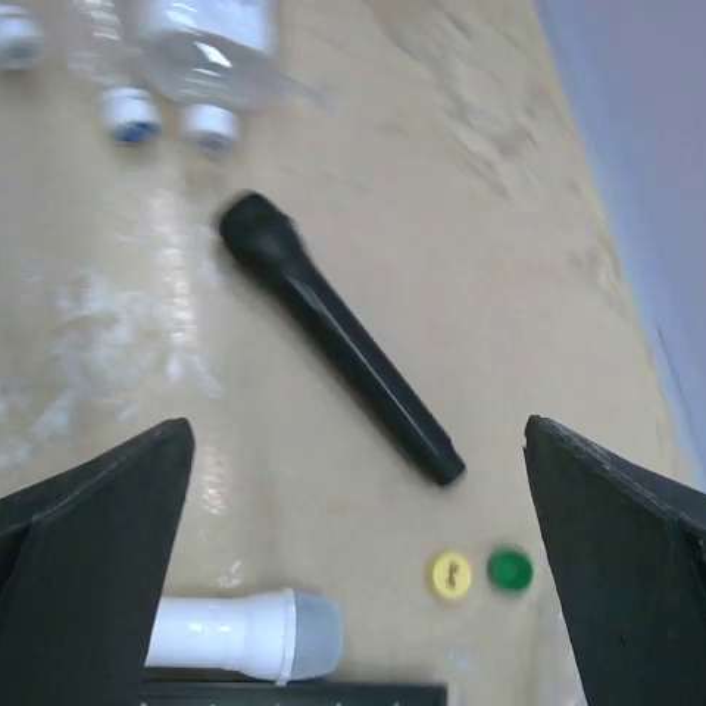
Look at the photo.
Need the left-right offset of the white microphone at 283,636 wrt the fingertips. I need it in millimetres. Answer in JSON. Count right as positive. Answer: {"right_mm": -40}
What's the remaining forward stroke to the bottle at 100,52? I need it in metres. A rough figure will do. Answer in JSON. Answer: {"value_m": 0.32}
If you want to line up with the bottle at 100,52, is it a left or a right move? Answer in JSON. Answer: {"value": "left"}
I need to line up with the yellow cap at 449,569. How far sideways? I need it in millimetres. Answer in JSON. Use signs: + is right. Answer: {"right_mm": 59}
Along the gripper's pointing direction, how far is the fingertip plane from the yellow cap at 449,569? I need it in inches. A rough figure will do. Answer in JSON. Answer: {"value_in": 2}
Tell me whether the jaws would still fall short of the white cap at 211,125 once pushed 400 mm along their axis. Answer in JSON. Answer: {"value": false}
